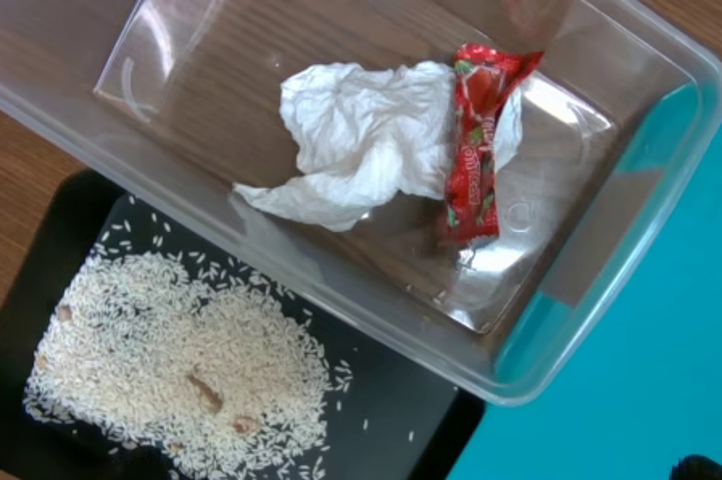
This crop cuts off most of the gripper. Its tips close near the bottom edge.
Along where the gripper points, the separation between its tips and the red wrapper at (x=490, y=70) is 254 millimeters.
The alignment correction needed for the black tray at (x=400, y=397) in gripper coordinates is 15 millimeters left and 140 millimeters down.
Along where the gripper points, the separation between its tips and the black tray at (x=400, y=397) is 206 millimeters.
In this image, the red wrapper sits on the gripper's right.
